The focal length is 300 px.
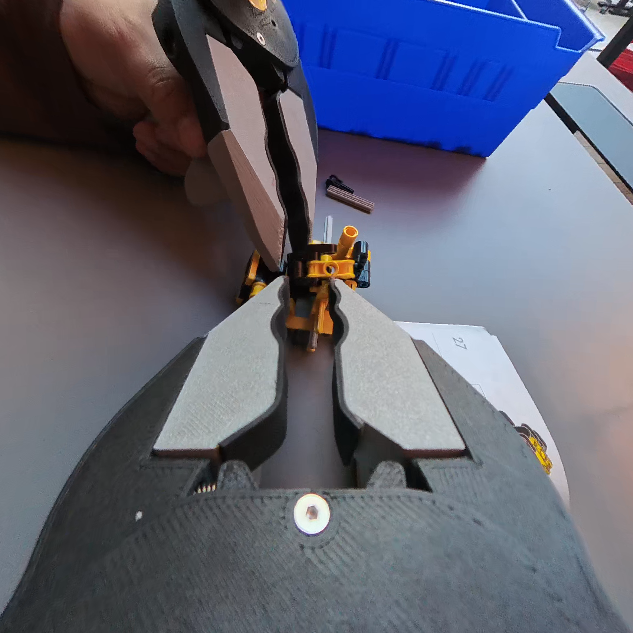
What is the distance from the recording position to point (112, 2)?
15.1 centimetres

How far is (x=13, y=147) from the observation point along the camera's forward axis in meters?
0.209

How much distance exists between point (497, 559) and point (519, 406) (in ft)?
0.469

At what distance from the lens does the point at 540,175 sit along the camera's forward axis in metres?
0.302

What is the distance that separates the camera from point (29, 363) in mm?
150

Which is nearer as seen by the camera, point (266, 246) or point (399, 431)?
point (399, 431)

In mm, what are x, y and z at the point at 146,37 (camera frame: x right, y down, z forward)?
(-86, -141, 145)

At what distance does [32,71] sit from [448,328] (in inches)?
12.17

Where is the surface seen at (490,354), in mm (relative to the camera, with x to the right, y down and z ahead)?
(105, 23, 184)

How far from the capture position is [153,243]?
0.633 feet

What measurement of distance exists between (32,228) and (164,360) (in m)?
0.126

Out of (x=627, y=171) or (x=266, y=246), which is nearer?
(x=266, y=246)

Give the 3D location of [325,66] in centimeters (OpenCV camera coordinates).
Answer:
(0.6, -19.3, 22.6)

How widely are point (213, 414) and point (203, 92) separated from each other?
0.127 meters

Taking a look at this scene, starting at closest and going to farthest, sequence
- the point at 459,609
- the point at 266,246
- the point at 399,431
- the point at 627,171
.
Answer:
the point at 459,609 < the point at 399,431 < the point at 266,246 < the point at 627,171

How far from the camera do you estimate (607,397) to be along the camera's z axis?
198 mm

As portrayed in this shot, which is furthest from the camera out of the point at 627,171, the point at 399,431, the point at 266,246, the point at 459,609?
the point at 627,171

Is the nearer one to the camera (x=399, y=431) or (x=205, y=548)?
(x=205, y=548)

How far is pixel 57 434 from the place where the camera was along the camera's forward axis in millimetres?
139

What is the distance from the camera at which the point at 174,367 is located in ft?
0.274

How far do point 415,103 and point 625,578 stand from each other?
330 millimetres

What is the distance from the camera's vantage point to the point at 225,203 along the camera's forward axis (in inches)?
8.62

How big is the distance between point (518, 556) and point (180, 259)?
0.660ft
